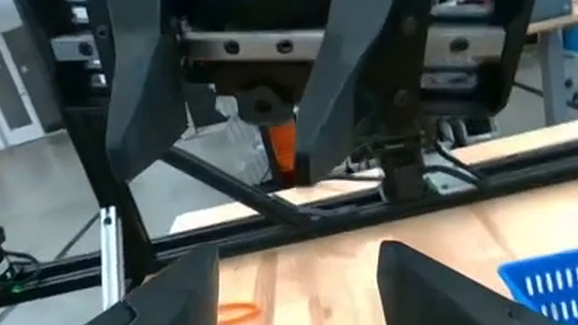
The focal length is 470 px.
> Next, the distance between the spot at 294,86 and the spot at 355,287. Answer in millimetres. Digits only.
342
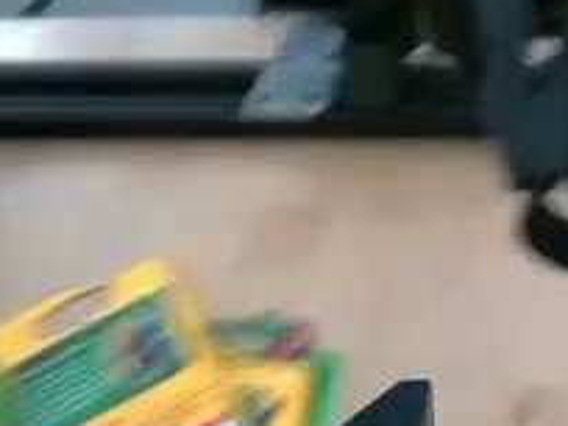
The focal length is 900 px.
> Next, the distance between the spot at 213,146 and the spot at 346,399. Answer in millimetres. Digits only.
246
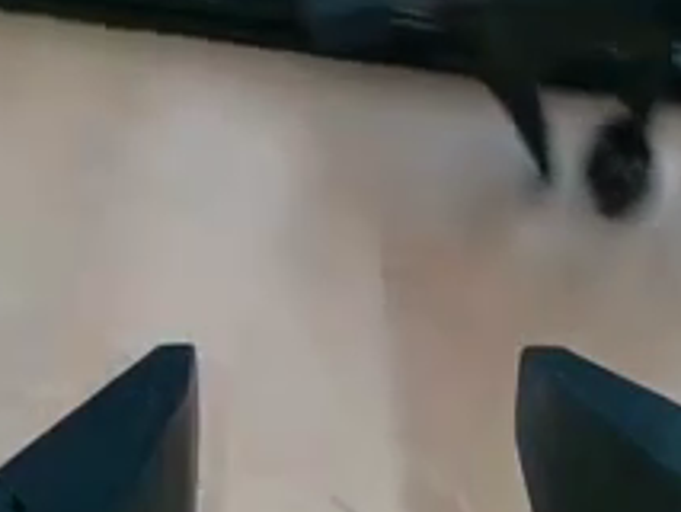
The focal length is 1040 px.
> Next, the distance between the spot at 311,110 and the spot at 30,20. Answer in millimetres. Digits only.
131
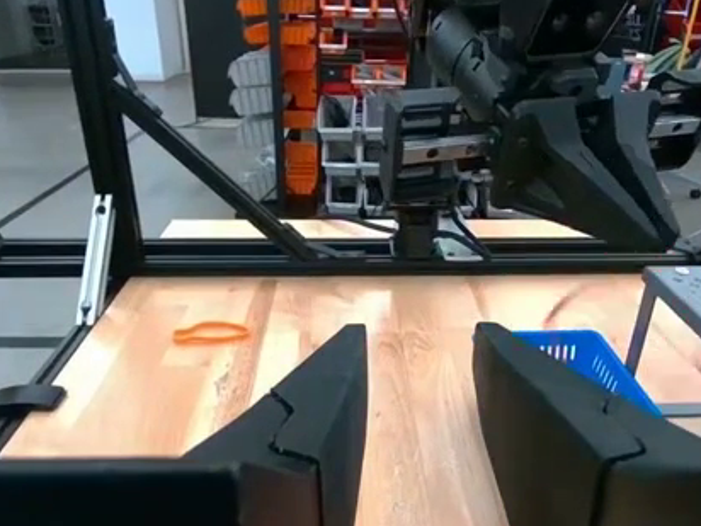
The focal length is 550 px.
> Next, the distance between the spot at 450,341 and the spot at 419,392. Answer in millimetres. Digits only.
89
